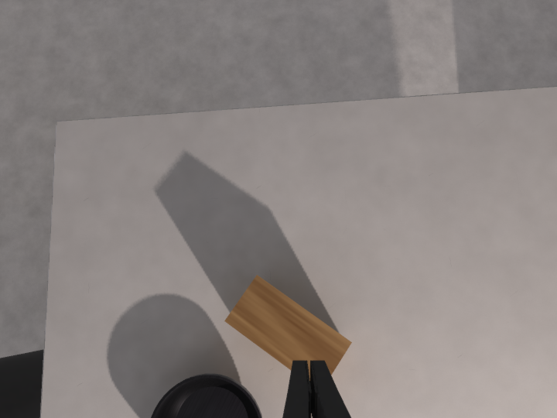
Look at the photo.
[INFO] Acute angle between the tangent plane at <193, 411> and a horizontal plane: 0 deg
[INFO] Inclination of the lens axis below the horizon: 77 deg
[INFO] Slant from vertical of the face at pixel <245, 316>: 90 deg
